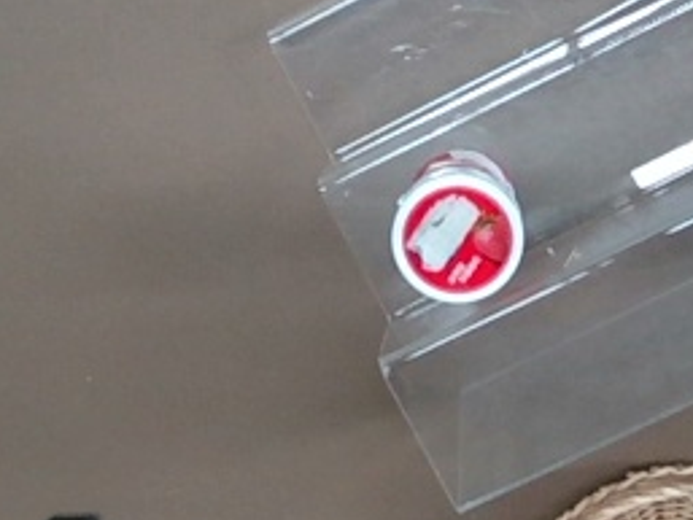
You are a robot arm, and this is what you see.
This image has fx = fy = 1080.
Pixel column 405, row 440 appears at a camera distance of 623 millimetres.
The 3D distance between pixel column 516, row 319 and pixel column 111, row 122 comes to 244 millimetres.
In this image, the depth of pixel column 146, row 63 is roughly 584 millimetres.
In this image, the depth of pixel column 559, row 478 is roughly 614 millimetres.
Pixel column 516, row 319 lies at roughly 581 millimetres from the camera.
